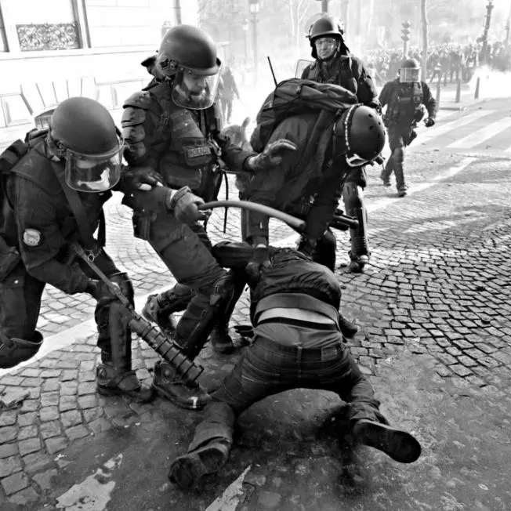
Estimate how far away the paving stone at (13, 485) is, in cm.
255.9
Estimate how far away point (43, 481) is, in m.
2.589
